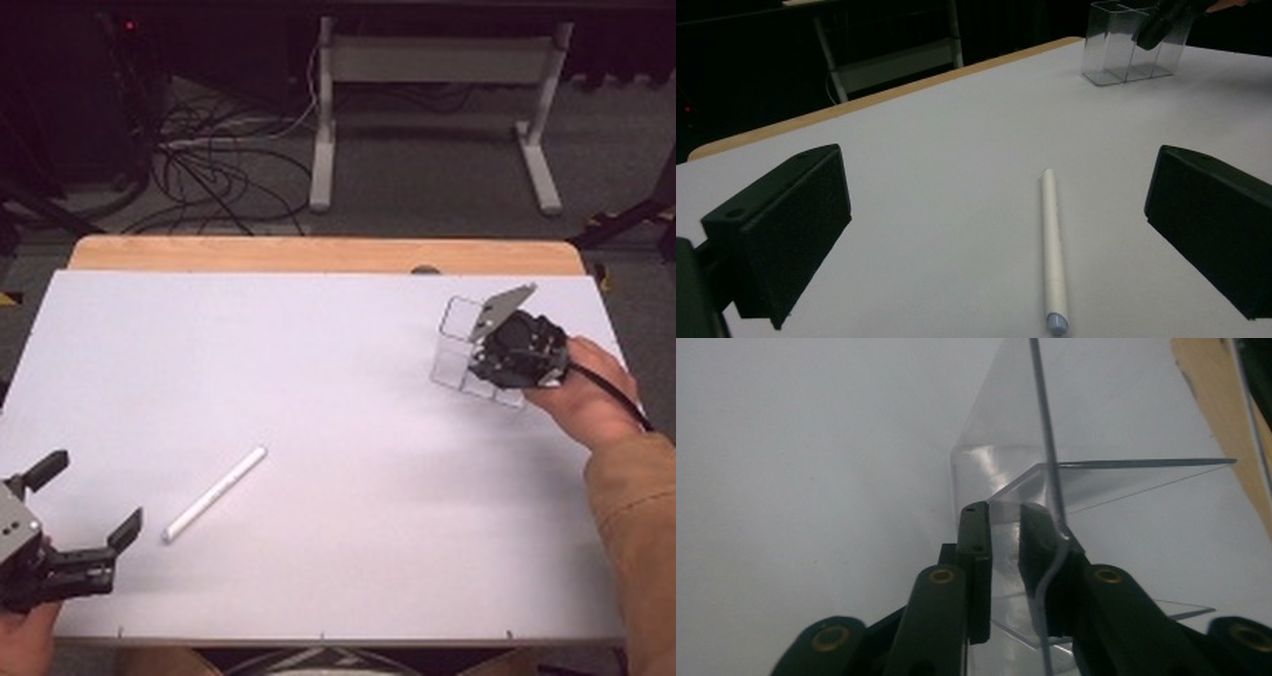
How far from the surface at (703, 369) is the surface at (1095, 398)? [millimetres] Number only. 214
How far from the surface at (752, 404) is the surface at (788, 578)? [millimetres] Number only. 82
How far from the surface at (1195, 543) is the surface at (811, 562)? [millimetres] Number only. 233
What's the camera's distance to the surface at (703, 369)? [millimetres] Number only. 139
